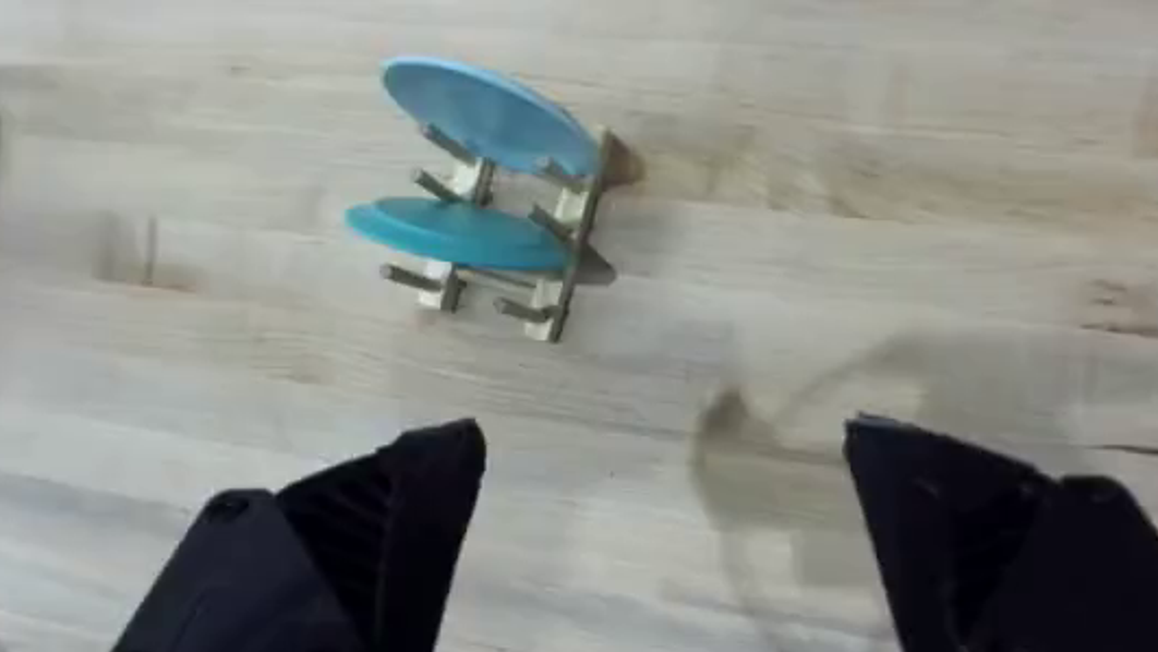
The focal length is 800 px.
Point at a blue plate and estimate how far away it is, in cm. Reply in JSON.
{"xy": [507, 123], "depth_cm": 39.1}
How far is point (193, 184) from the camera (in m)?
0.514
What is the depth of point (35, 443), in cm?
53.4
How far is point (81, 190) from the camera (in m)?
0.530
